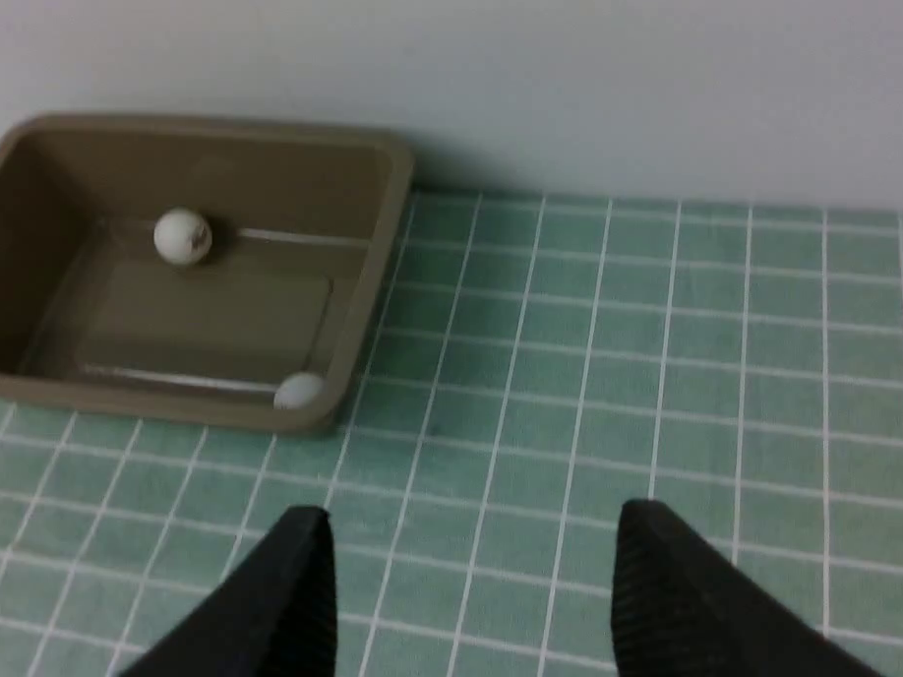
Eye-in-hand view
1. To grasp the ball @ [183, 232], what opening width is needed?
4.1 centimeters
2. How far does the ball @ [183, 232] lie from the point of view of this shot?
64.4 centimeters
